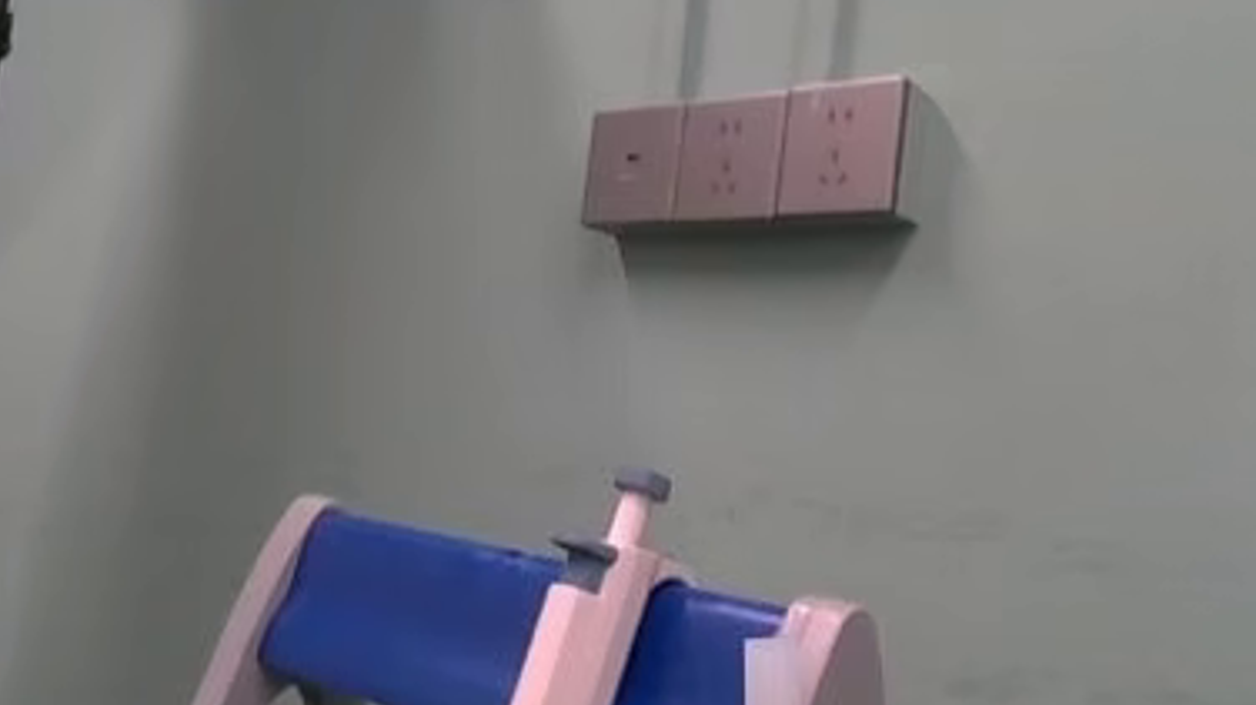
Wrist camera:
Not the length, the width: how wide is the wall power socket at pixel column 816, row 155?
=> Approximately 8.8cm.
